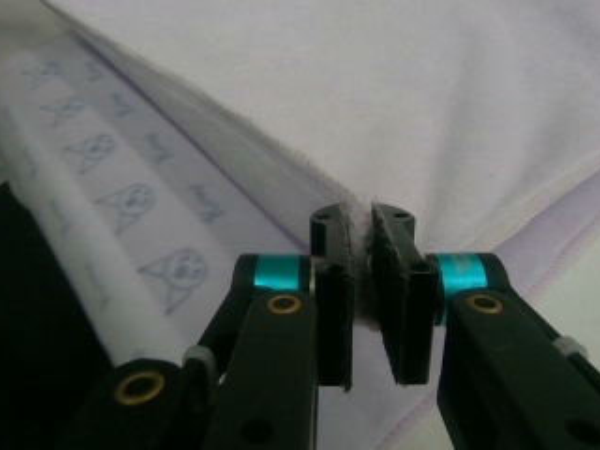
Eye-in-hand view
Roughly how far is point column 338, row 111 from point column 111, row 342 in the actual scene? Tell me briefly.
About 15.0cm.

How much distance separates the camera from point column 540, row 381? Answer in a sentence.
It's roughly 5.2cm from the lens.

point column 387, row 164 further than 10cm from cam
yep

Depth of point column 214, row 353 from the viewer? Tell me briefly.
Approximately 6.7cm.

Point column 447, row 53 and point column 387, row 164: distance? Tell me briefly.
Approximately 9.3cm.

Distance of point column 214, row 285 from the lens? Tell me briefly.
About 16.9cm.

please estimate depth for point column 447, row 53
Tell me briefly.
Roughly 22.8cm from the viewpoint.

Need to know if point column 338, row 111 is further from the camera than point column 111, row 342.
yep

